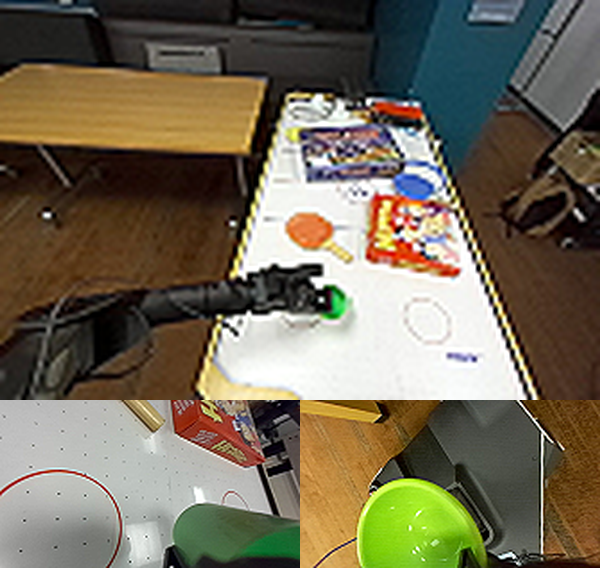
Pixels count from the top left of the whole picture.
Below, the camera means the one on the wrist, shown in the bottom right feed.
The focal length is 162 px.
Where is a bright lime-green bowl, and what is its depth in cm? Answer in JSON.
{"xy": [417, 527], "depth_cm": 16.5}
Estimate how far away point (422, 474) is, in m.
0.577
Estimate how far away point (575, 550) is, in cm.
62.7
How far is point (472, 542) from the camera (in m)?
0.133
